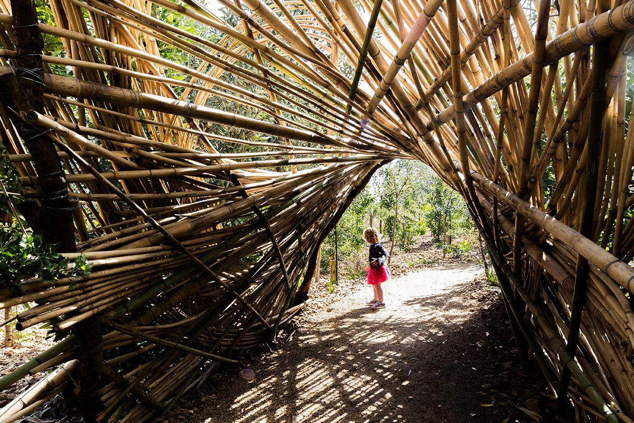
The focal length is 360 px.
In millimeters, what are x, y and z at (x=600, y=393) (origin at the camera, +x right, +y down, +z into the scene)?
(928, 594, 1188)

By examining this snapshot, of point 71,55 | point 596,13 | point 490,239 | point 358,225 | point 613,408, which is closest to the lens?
point 596,13

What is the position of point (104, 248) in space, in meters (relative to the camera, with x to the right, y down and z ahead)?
(-0.83, 0.14, 1.41)

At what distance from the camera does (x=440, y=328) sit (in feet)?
10.5

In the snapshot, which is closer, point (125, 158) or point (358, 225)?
point (125, 158)

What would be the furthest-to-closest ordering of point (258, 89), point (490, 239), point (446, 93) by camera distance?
point (258, 89) > point (490, 239) > point (446, 93)

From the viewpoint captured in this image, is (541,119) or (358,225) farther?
(358,225)

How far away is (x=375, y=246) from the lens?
4.58m

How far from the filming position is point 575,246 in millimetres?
1049

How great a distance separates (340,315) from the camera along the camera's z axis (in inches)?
154

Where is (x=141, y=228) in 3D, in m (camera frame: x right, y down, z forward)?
(-0.75, 0.07, 1.55)

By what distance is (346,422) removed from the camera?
80.0 inches

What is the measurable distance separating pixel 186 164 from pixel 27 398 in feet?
3.51

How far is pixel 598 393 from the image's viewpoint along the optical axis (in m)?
1.16

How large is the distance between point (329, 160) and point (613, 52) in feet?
5.27

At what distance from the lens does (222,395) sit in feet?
7.58

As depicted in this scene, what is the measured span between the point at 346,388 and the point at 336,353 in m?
0.53

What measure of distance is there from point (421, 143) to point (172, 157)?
126cm

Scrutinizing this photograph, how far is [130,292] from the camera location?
4.90ft

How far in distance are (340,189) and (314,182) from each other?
516 mm

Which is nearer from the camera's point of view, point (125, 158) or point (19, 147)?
point (19, 147)

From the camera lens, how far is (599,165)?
3.51 ft

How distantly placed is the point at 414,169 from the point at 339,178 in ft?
36.6
